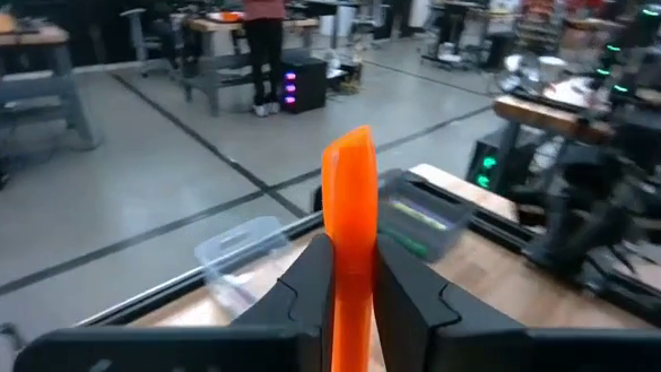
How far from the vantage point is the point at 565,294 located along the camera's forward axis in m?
0.621

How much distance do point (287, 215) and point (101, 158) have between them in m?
1.560

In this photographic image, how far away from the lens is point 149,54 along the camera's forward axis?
161.27 inches

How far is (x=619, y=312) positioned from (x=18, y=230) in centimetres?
256.4

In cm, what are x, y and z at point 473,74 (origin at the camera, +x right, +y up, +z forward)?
(214.0, 166.7, 550.7)

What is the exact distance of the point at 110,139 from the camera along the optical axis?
298.1cm

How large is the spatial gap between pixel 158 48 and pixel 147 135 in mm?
1488

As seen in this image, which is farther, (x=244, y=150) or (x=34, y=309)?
(x=244, y=150)

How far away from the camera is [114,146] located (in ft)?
9.483

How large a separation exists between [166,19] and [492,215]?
404.6cm

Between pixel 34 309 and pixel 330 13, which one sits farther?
pixel 330 13

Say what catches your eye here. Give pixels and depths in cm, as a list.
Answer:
- marker [350, 199]: 9.4 cm

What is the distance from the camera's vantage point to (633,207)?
438mm

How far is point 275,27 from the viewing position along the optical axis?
3.209m

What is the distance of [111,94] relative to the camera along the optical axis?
12.924ft

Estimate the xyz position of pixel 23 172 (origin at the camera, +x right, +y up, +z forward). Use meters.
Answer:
(-2.107, 0.092, 2.442)

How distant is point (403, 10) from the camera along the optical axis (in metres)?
5.919

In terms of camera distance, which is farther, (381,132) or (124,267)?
(381,132)
